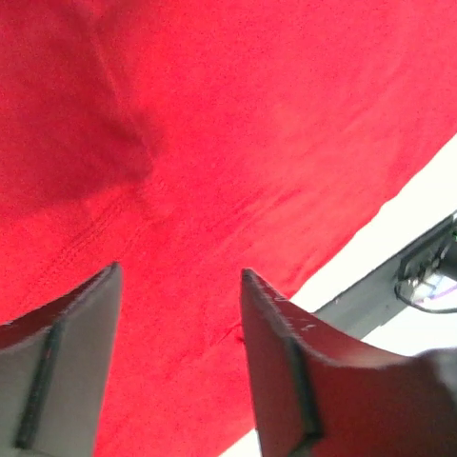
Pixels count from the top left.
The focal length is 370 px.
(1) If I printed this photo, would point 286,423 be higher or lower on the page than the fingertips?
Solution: Lower.
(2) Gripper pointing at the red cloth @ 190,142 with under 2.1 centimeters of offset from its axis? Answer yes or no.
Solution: Yes.
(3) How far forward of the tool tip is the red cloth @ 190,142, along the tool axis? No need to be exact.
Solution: Roughly 10 centimeters.
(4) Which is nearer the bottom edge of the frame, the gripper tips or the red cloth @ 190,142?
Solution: The gripper tips.
